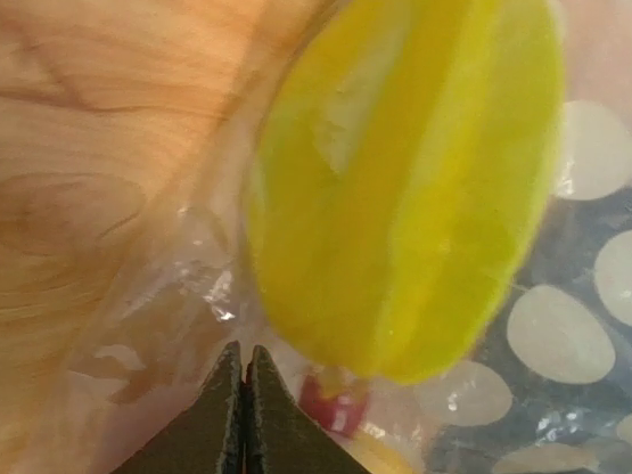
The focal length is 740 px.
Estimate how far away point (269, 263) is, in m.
0.144
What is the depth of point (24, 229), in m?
0.126
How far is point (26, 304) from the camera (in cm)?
13.3
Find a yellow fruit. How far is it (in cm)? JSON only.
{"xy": [399, 187], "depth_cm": 13.4}
